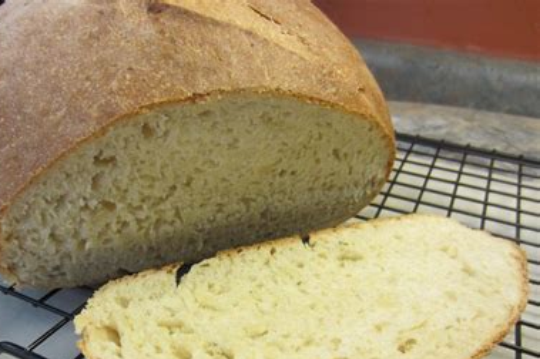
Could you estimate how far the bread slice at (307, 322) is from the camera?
Roughly 33.7 centimetres.

